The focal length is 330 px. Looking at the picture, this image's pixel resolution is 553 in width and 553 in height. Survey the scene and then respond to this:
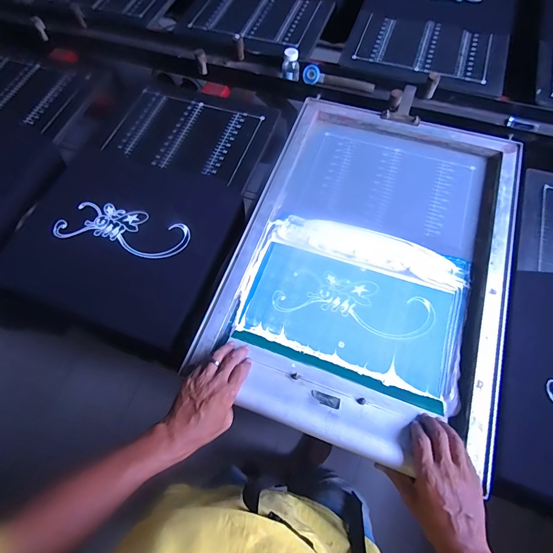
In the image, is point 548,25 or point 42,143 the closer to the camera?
point 42,143

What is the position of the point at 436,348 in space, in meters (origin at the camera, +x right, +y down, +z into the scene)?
(0.265, 0.119, 0.549)

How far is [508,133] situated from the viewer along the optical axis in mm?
702

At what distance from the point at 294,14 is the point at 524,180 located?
736mm

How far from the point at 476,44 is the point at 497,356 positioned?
0.789 meters

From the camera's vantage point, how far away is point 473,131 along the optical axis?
2.287 ft

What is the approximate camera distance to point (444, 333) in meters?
0.555

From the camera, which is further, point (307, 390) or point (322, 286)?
point (322, 286)

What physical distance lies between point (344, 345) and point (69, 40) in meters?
1.143

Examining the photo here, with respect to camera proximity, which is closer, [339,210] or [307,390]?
[307,390]

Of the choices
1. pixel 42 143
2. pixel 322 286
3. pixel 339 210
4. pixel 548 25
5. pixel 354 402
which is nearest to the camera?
pixel 354 402

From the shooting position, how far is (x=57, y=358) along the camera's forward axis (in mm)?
1386

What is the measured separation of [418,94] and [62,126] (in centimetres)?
82.1

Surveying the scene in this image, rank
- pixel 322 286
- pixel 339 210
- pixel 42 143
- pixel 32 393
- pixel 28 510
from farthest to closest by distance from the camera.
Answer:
pixel 32 393
pixel 42 143
pixel 339 210
pixel 322 286
pixel 28 510

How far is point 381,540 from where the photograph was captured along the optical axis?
974 mm

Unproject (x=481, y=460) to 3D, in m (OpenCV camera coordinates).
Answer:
(0.286, 0.257, 0.461)

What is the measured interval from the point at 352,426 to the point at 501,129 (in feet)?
2.256

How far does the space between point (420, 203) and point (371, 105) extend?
257mm

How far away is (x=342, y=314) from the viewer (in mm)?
577

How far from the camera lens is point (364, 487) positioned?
1046 mm

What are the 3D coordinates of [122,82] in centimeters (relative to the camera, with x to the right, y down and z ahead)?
(-39.8, -50.4, 85.9)

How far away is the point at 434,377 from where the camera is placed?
52.9 centimetres

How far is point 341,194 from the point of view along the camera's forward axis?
67.3cm
